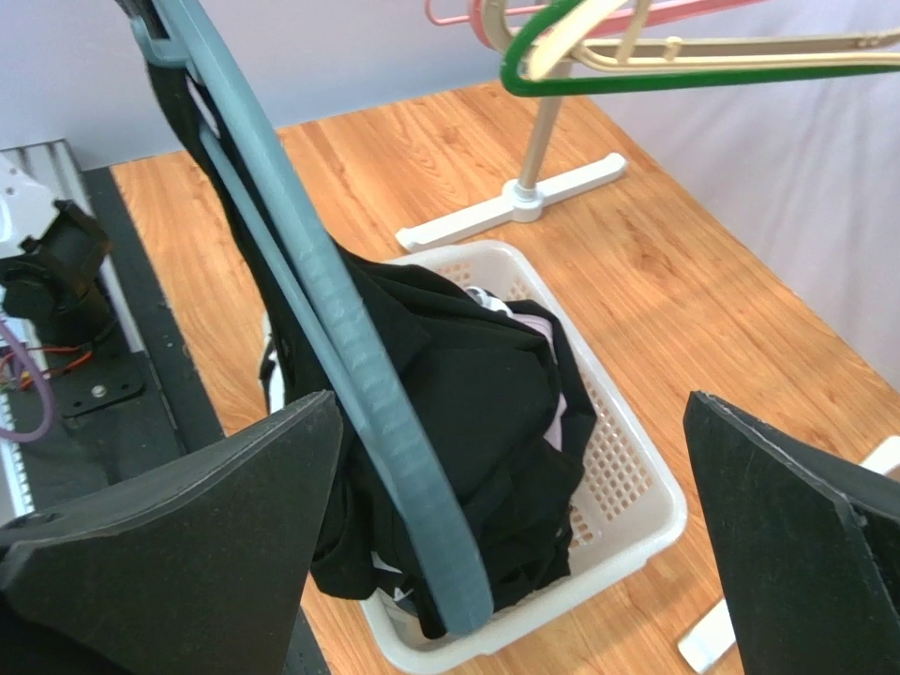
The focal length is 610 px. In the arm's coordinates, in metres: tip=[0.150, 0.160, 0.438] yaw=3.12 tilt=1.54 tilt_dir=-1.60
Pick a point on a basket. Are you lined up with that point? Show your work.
Basket: pixel (629, 500)
Spot straight below the gripper: (426, 650)
Gap right in the image ~ 0.172 m
Gap up in the image ~ 0.135 m
Image right, in the arm's axes = (cos(yaw), sin(yaw)) = (cos(3.12), sin(3.12)) = (-1.000, 0.022)
Image up, in the arm's axes = (-sin(yaw), cos(yaw)) = (-0.022, -1.000)
Move = gap right * image right + gap up * image up = 0.172 * (-1.000, 0.022) + 0.135 * (-0.022, -1.000) = (-0.175, -0.131) m
Target = tip + move = (0.150, 0.160) + (-0.175, -0.131) = (-0.025, 0.029) m
Distance to move = sqrt((-0.175)**2 + (-0.131)**2) = 0.219 m
Lined up (within 0.02 m)? 0.219 >= 0.02, so no
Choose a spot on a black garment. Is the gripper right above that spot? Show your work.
Black garment: pixel (483, 381)
Spot straight below the gripper: (426, 650)
Gap right in the image ~ 0.014 m
Gap up in the image ~ 0.126 m
Image right, in the arm's axes = (cos(yaw), sin(yaw)) = (cos(3.12), sin(3.12)) = (-1.000, 0.022)
Image up, in the arm's axes = (-sin(yaw), cos(yaw)) = (-0.022, -1.000)
Move = gap right * image right + gap up * image up = 0.014 * (-1.000, 0.022) + 0.126 * (-0.022, -1.000) = (-0.017, -0.126) m
Target = tip + move = (0.150, 0.160) + (-0.017, -0.126) = (0.133, 0.034) m
Distance to move = sqrt((-0.017)**2 + (-0.126)**2) = 0.127 m
Lined up (within 0.02 m)? 0.127 >= 0.02, so no
